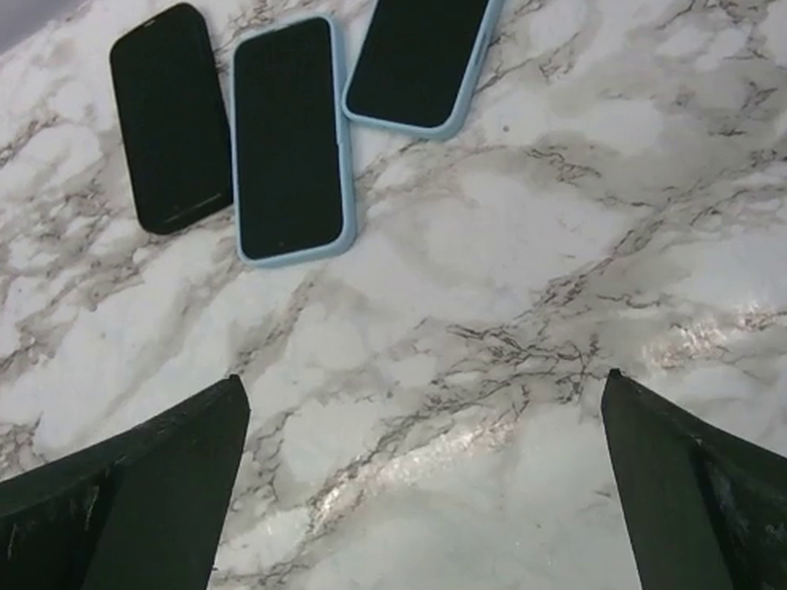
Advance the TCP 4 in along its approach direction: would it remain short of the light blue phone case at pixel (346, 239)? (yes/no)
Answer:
Yes
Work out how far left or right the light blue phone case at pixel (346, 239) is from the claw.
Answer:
Estimate: 0.051 m left.
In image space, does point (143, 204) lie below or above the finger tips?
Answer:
Point (143, 204) appears above the finger tips in the photo.
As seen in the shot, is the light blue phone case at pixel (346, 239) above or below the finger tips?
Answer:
In the shot, the light blue phone case at pixel (346, 239) is above the finger tips.
